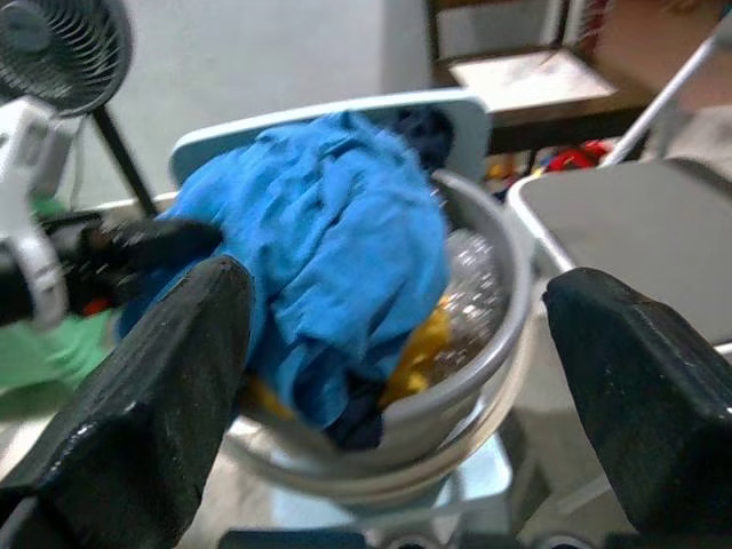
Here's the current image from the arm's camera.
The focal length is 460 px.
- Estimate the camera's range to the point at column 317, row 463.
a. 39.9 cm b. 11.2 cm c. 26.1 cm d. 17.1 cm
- a. 39.9 cm
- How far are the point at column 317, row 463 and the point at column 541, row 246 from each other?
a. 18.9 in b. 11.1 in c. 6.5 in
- a. 18.9 in
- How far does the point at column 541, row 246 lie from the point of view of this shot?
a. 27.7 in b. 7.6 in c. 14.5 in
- a. 27.7 in
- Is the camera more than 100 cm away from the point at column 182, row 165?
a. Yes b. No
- b. No
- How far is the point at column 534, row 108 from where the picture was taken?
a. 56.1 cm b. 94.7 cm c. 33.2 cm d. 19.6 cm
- b. 94.7 cm
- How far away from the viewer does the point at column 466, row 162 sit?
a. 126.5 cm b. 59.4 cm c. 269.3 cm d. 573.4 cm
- b. 59.4 cm
